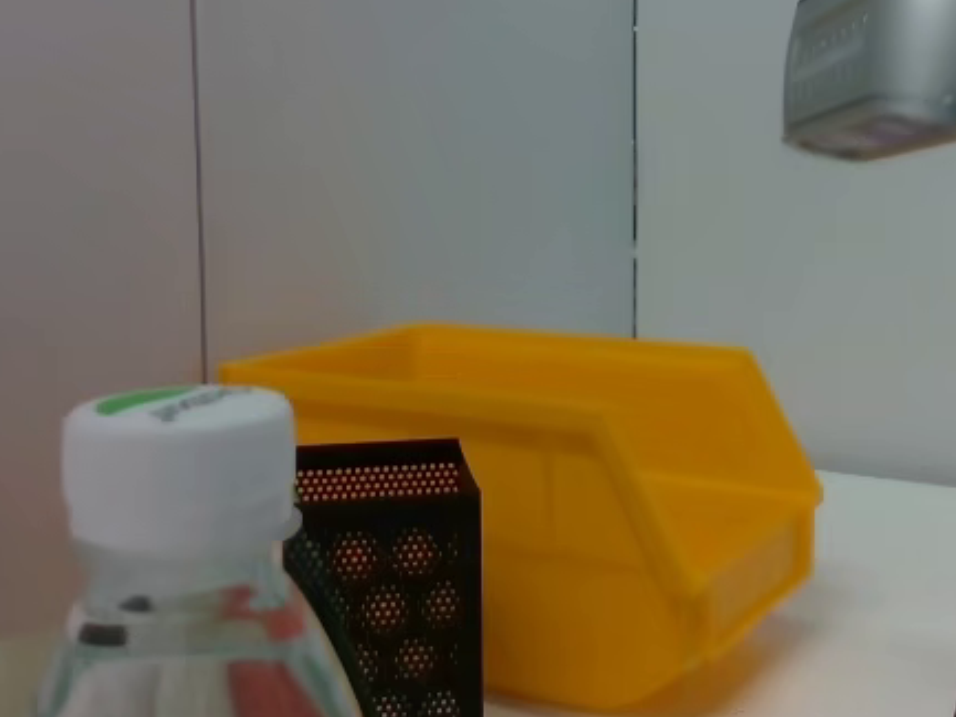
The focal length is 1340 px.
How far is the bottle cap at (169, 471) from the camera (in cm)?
18.1
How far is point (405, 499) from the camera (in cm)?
40.5
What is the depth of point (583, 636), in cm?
49.4
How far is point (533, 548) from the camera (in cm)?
49.8
